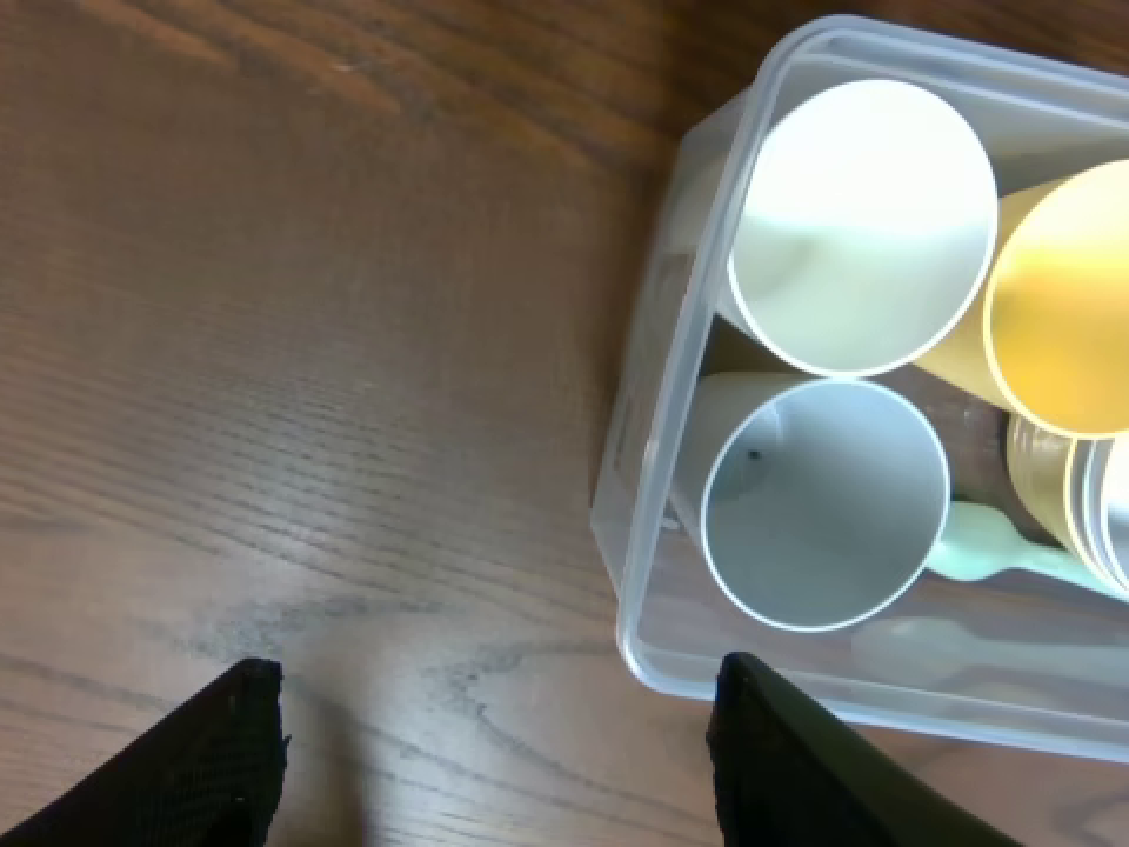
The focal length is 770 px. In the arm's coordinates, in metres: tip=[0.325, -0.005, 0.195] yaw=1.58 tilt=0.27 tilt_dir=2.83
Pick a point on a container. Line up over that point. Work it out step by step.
Container: pixel (1017, 662)
Spot straight below the gripper: (432, 402)
Error right in the image: about 0.264 m
Error up in the image: about -0.120 m
Image right, in the arm's axes = (cos(yaw), sin(yaw)) = (cos(1.58), sin(1.58)) = (-0.009, 1.000)
Image up, in the arm's axes = (-sin(yaw), cos(yaw)) = (-1.000, -0.009)
Move = error right * image right + error up * image up = 0.264 * (-0.009, 1.000) + (-0.120) * (-1.000, -0.009) = (0.118, 0.265) m
Goal = tip + move = (0.325, -0.005) + (0.118, 0.265) = (0.443, 0.260) m
Length of the move = sqrt(0.118^2 + 0.265^2) = 0.290 m
Lined up already (within 0.02 m)? 0.290 >= 0.02, so no
